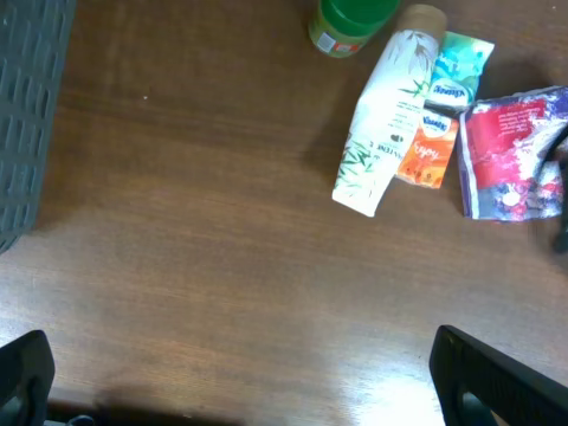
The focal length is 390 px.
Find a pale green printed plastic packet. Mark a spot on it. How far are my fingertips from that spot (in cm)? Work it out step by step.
Where the fingertips would meet: pixel (241, 349), depth ~ 9.5 cm
Pale green printed plastic packet: pixel (465, 51), depth ~ 38.9 cm
Forward = object depth - fingertip depth = 38.9 - 9.5 = 29.4 cm
Right of the fingertips ~ 22.6 cm
Down from the fingertips ~ -20.0 cm
Distance = sqrt(forward**2 + right**2 + down**2) = sqrt(29.4**2 + 22.6**2 + (-20.0)**2) = 42.1 cm
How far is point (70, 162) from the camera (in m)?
0.412
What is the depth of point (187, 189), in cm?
41.9
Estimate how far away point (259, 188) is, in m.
0.422
